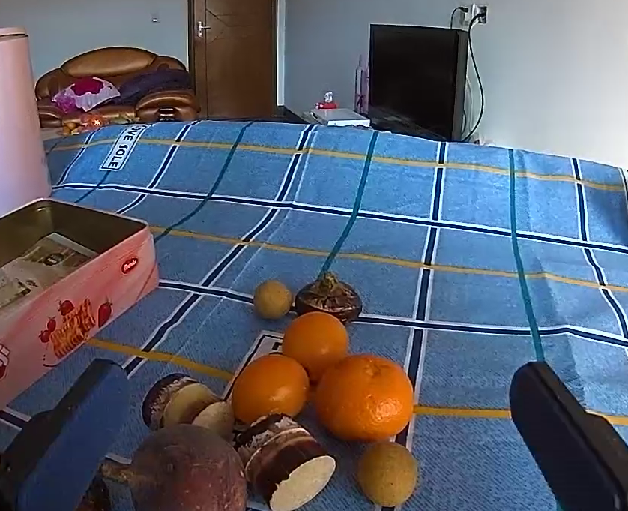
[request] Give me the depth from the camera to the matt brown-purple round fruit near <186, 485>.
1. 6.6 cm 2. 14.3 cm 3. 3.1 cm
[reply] 2
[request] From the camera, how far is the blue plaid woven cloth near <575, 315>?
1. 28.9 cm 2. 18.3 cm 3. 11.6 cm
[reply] 1
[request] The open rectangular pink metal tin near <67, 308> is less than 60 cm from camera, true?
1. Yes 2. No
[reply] 1
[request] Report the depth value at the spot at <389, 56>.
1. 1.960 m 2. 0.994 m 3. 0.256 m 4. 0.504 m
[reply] 1
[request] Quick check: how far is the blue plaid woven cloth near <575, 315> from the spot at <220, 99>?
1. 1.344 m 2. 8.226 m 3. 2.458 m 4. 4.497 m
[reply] 4
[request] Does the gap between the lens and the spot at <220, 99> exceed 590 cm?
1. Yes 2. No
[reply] 2
